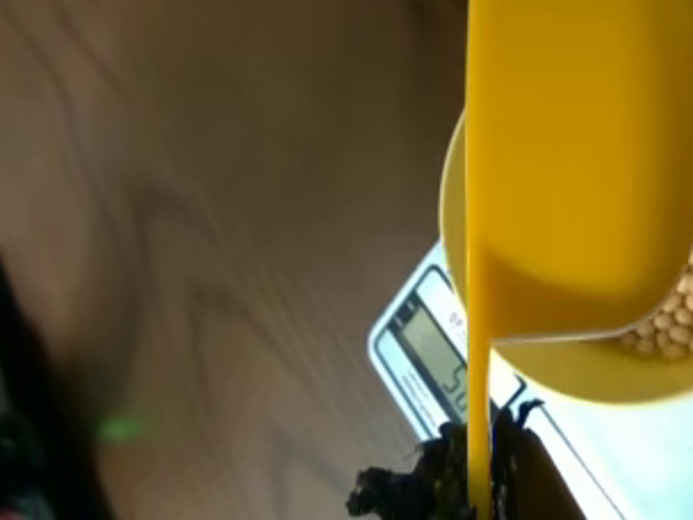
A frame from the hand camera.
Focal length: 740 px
[request] camera to point [210, 502] distance pls
Answer in a sentence.
[reply] That's 43.8 cm.
[request] Estimate depth: point [235, 352]. Answer in a sentence.
[reply] I'd estimate 43.3 cm.
[request] How far into the scene is point [372, 233], counting from the camera? Answer in a sentence.
[reply] The depth is 36.8 cm.
[request] Which of point [488, 74] and point [322, 473] is at the greater distance from the camera? Answer in a sentence.
[reply] Point [322, 473] is further.
[request] How far back is point [85, 457] relative to point [641, 21], as seen by the camera? Tell me briefly.
[reply] 44.8 cm more distance.
